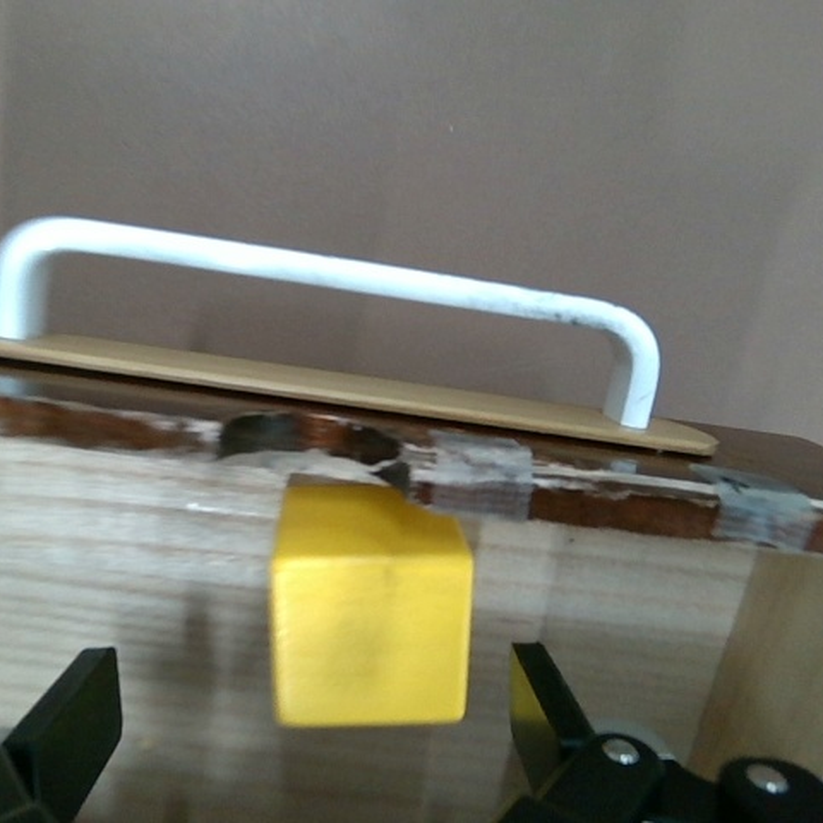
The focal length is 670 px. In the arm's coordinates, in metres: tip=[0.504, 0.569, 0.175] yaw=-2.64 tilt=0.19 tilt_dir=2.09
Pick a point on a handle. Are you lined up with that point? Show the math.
Handle: pixel (321, 273)
Where the gripper would land: (315, 655)
Error right in the picture ≈ 0.003 m
Error up in the picture ≈ 0.091 m
Picture right, in the arm's axes = (cos(yaw), sin(yaw)) = (cos(-2.64), sin(-2.64)) = (-0.877, -0.481)
Picture up, in the arm's axes = (-sin(yaw), cos(yaw)) = (0.481, -0.877)
Move = error right * picture right + error up * picture up = 0.003 * (-0.877, -0.481) + 0.091 * (0.481, -0.877) = (0.041, -0.081) m
Target = tip + move = (0.504, 0.569) + (0.041, -0.081) = (0.545, 0.488) m
Distance to move = sqrt(0.041^2 + (-0.081)^2) = 0.091 m
Lined up (within 0.02 m)? 0.091 >= 0.02, so no
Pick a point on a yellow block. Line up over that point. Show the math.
Yellow block: pixel (367, 604)
Where the gripper would land: (315, 655)
Error right in the picture ≈ 0.013 m
Error up in the picture ≈ 0.019 m
Picture right, in the arm's axes = (cos(yaw), sin(yaw)) = (cos(-2.64), sin(-2.64)) = (-0.877, -0.481)
Picture up, in the arm's axes = (-sin(yaw), cos(yaw)) = (0.481, -0.877)
Move = error right * picture right + error up * picture up = 0.013 * (-0.877, -0.481) + 0.019 * (0.481, -0.877) = (-0.002, -0.023) m
Target = tip + move = (0.504, 0.569) + (-0.002, -0.023) = (0.502, 0.546) m
Distance to move = sqrt((-0.002)^2 + (-0.023)^2) = 0.023 m
Lined up to begin with (within 0.02 m)? 0.023 >= 0.02, so no
